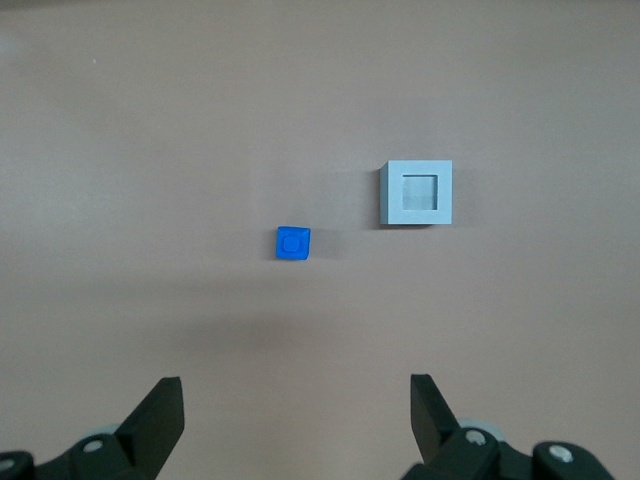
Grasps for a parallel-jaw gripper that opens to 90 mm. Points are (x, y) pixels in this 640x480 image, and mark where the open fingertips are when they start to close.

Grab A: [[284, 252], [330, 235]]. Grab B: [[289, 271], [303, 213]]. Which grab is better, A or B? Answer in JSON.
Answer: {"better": "B", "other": "finger_hits_object"}

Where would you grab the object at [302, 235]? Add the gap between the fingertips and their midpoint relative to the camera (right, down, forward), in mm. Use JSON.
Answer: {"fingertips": [[271, 240], [316, 245]], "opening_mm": 68, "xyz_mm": [-46, 3, 583]}

